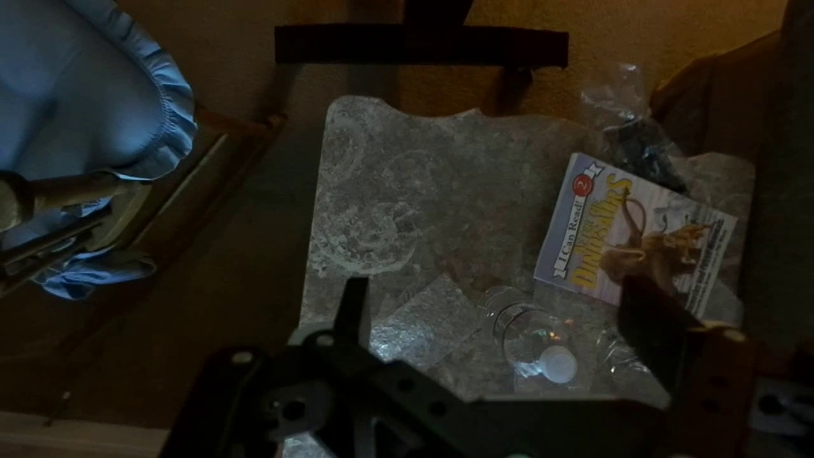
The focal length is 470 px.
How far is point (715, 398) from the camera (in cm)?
8.7
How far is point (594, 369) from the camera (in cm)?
55.0
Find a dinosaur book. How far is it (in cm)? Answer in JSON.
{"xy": [628, 229], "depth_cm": 55.0}
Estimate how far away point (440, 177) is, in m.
0.56
